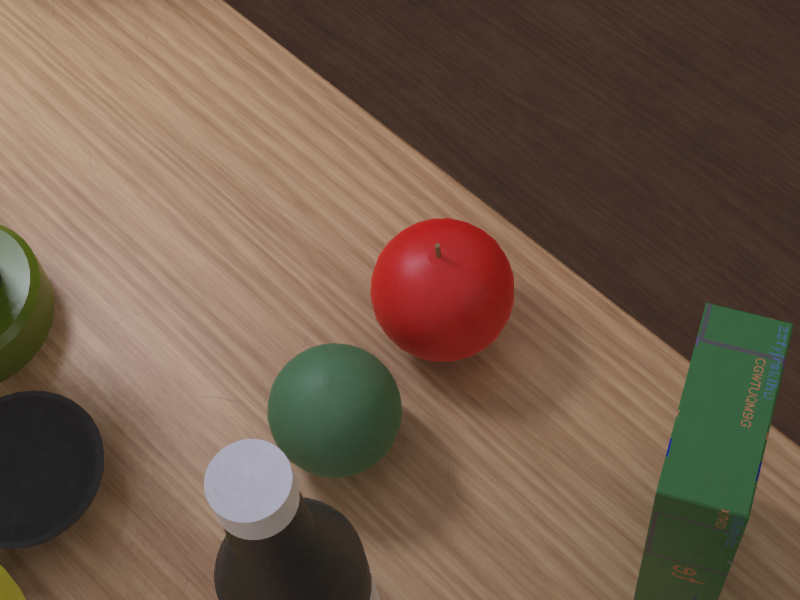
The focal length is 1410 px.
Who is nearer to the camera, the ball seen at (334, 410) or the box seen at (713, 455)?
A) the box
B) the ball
A
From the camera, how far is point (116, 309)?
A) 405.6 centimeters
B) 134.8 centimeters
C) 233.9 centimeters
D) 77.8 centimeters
D
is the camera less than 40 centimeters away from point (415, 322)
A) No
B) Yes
A
